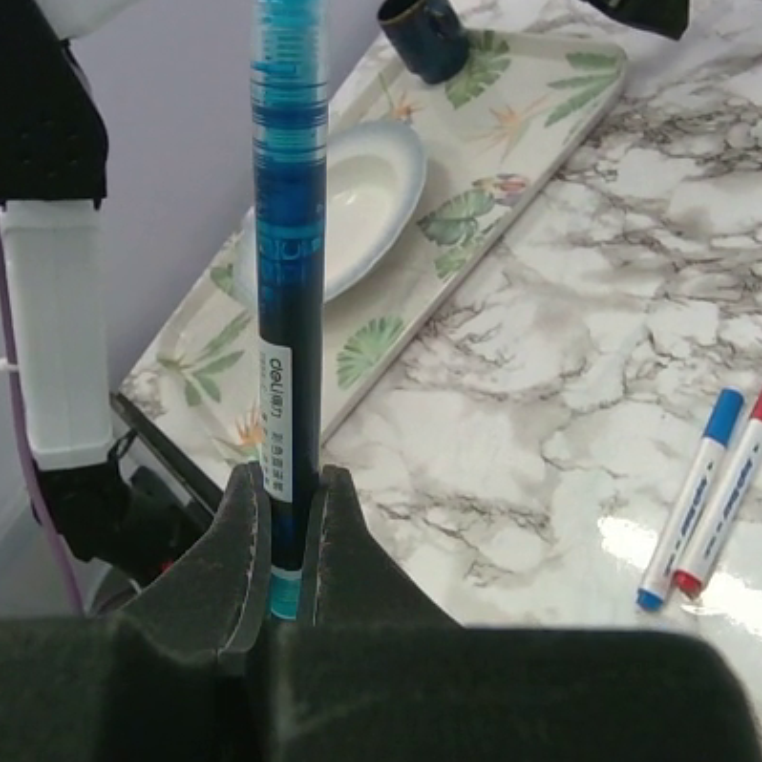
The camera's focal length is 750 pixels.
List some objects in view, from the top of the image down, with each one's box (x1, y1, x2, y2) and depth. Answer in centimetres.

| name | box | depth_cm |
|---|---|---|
| floral rectangular tray | [122, 31, 626, 483] | 63.2 |
| white plate | [235, 120, 426, 309] | 66.4 |

